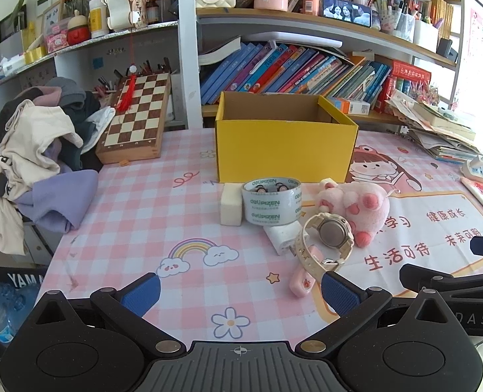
Input: Quick check: how far is the pink checked table near 135,217 from the cream eraser-like block near 231,204 in cm? A rough figure will do. Reply in plain English.
Output: Measured in 3D, the distance from the pink checked table near 135,217 to the cream eraser-like block near 231,204 is 16 centimetres.
Input: What's the camera depth reading for the cream eraser-like block near 231,204 in cm? A rough figure will do. Reply in plain English.
Output: The cream eraser-like block near 231,204 lies at roughly 33 centimetres from the camera.
Input: Quick one: the white charger block near 282,237 nearer the lens than the yellow box near 284,148? (Y/N)
Output: Y.
Input: How far is the cream wristwatch near 326,240 from where the picture was taken in cm? A rough figure will do. Reply in plain English.
Output: From where the picture was taken, the cream wristwatch near 326,240 is about 31 centimetres away.
Input: The cream wristwatch near 326,240 to the yellow box near 284,148, how far in cm? A rough figure will do. Reply in plain English.
Output: Straight-line distance, the cream wristwatch near 326,240 to the yellow box near 284,148: 17 centimetres.
